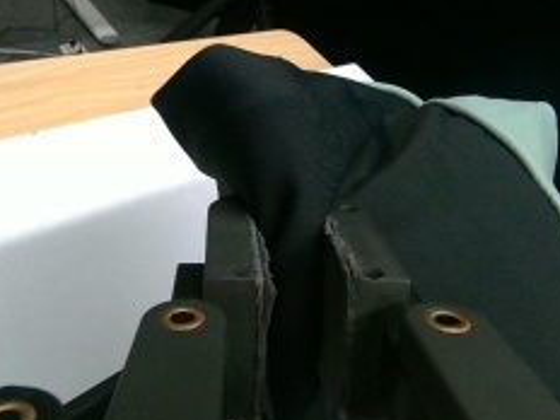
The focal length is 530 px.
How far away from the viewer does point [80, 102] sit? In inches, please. around 16.5in
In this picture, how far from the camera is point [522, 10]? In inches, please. around 42.8in
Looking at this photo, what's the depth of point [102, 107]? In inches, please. around 16.9in
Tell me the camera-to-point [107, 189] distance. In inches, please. around 13.9in
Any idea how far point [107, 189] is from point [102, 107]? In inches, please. around 4.3in
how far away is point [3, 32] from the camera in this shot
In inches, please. around 55.8in
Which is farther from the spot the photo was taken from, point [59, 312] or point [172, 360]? point [59, 312]
